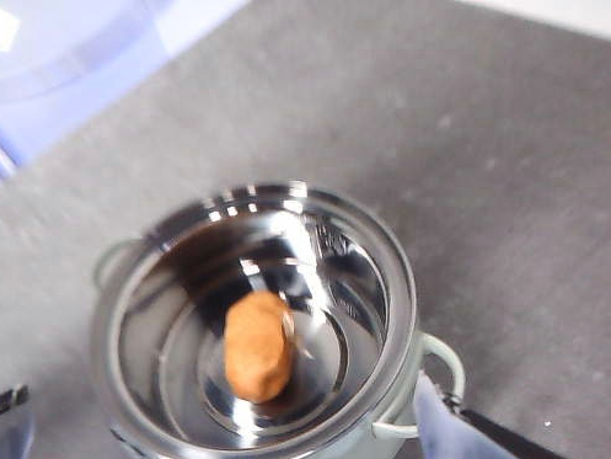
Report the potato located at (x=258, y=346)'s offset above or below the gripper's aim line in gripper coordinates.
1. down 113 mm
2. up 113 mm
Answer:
1.
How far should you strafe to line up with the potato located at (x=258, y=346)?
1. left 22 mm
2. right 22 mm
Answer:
2.
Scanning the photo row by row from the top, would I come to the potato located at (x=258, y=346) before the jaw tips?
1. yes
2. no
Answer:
1.
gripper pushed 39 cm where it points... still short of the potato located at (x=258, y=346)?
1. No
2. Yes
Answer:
1.
